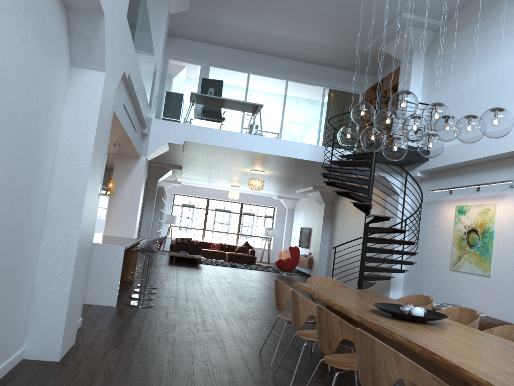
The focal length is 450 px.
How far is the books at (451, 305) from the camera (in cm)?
768.1
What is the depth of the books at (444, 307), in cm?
727.0
